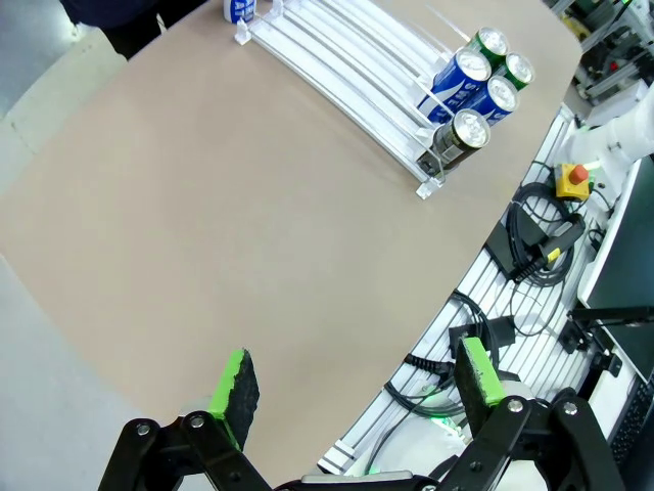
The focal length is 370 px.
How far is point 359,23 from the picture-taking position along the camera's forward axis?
53.4 centimetres

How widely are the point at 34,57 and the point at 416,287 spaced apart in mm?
1965

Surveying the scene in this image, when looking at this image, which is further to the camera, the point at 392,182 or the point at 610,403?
the point at 610,403

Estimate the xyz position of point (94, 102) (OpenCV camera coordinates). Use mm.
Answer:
(-341, -216, 439)

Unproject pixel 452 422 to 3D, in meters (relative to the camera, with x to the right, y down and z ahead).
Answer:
(0.227, 0.313, 0.596)

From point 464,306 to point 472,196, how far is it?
22.8cm

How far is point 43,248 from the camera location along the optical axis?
40.4 cm

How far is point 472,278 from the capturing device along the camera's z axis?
2.249ft

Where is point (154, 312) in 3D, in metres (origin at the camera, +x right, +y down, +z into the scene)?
(-0.217, 0.079, 0.429)

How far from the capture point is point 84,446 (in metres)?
1.068

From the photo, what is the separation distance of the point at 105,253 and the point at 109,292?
0.166 ft

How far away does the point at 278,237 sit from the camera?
472 mm

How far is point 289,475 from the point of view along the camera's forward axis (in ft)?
1.421

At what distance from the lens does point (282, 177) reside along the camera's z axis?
0.482 metres

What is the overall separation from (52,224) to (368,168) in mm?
452

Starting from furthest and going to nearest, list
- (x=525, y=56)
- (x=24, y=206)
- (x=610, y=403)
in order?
(x=610, y=403) → (x=525, y=56) → (x=24, y=206)

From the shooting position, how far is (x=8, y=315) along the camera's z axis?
106.5 cm

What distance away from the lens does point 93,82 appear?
1.261 meters

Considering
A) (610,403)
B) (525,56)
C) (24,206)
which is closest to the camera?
(24,206)

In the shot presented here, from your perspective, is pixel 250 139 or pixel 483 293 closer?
pixel 250 139

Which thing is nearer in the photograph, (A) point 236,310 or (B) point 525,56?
(A) point 236,310

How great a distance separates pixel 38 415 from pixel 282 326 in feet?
4.451

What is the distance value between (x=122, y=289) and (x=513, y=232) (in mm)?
706
